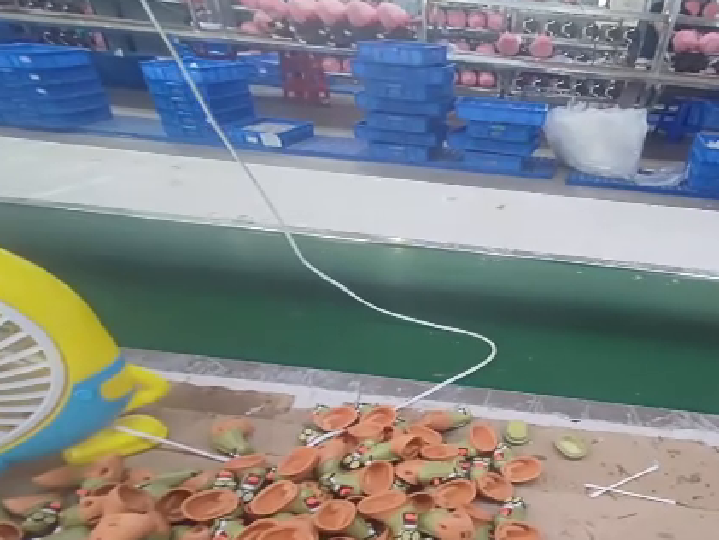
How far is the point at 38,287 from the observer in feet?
1.379

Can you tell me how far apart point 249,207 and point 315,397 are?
2.077ft

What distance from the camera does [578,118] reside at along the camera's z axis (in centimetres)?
353.1

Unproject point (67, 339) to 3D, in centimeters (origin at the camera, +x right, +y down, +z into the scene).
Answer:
(-19.4, 7.0, 43.0)

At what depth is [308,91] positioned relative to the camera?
576.1 cm

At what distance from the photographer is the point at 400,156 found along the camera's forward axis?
3.673 metres

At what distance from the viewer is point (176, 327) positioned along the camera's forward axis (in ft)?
2.319

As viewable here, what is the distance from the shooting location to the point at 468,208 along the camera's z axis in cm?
107.2

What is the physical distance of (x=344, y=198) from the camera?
1144mm

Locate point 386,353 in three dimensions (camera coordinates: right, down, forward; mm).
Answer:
(32, 126, 614)

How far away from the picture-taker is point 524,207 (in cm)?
106.2

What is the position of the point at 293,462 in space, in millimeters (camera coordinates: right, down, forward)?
(-52, 196, 408)

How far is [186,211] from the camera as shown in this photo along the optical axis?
3.499ft
